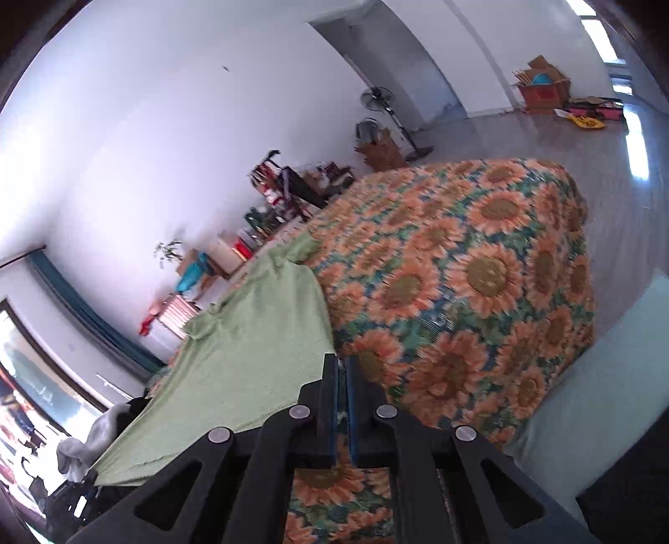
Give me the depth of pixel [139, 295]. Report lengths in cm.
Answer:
Depth: 227.2 cm.
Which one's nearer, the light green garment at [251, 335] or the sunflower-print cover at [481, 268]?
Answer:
The sunflower-print cover is in front.
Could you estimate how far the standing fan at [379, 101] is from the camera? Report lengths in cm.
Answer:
The depth is 235.4 cm.
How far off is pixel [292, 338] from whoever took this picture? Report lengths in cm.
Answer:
I'd say 31.1 cm.
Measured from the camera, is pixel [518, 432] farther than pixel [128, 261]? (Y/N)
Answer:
N
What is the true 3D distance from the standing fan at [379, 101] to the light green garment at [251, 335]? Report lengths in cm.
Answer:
They're about 309.3 cm apart.
